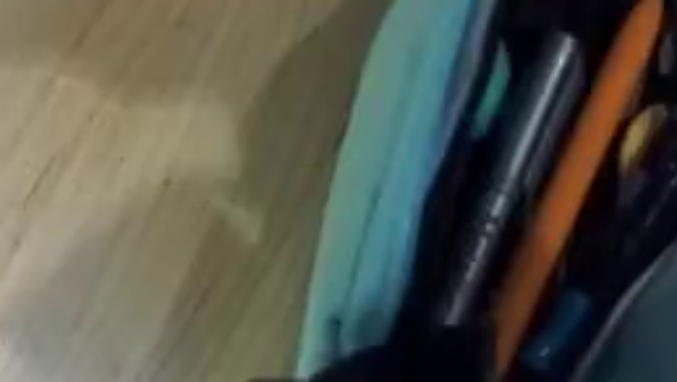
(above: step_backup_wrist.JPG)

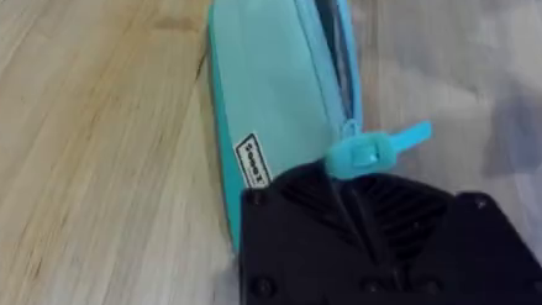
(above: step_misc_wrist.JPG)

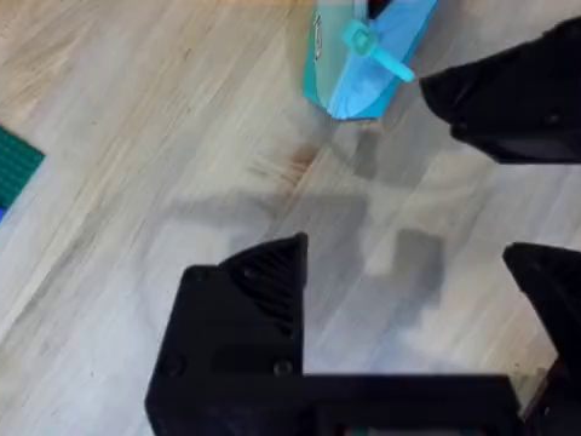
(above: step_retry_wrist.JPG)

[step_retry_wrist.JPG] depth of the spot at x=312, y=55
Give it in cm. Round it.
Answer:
~39 centimeters
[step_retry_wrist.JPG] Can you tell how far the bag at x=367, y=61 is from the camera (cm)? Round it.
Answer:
~33 centimeters
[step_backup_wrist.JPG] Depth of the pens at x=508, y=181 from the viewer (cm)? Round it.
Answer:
~24 centimeters
